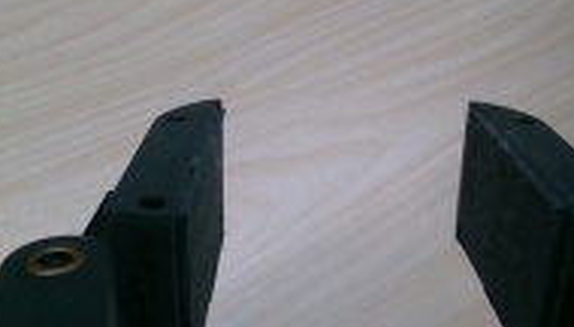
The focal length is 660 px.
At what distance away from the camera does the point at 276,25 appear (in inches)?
12.17

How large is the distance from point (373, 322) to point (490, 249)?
129 mm

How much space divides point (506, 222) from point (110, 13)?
251 millimetres

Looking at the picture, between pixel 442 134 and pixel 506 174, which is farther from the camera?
pixel 442 134

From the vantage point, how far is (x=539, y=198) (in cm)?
8.4

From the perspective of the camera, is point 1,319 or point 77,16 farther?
point 77,16

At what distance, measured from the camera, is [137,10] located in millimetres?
308

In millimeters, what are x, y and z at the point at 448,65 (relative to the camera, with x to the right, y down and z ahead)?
(75, -46, 303)

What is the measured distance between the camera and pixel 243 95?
0.282 metres

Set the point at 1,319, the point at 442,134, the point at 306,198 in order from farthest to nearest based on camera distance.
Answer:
1. the point at 442,134
2. the point at 306,198
3. the point at 1,319

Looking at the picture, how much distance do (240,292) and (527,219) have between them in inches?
5.98

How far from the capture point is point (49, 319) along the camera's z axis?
6.5 cm

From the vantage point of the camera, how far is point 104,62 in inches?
11.28

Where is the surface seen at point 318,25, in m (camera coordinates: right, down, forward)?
(0.015, -0.065, 0.312)

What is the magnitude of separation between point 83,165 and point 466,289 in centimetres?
15.1

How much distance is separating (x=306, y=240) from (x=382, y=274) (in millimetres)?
30

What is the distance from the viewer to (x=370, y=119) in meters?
0.279

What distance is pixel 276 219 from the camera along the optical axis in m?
0.246

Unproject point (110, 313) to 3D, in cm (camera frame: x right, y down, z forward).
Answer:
(-1.8, 1.5, 6.6)

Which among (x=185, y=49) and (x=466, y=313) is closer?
(x=466, y=313)

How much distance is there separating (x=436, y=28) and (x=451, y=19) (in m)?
0.011

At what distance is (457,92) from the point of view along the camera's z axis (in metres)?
0.293

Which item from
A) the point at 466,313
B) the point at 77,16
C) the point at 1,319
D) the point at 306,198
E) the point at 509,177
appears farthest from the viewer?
the point at 77,16
